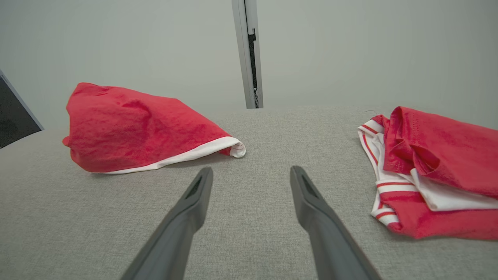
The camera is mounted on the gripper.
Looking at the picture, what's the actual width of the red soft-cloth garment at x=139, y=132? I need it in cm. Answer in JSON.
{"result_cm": 9.9}
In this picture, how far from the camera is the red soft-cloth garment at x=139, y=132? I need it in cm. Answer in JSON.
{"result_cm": 24.7}
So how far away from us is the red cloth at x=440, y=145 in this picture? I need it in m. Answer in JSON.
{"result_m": 0.198}
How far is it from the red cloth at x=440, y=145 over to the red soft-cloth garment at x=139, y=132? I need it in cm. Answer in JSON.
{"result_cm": 34.9}
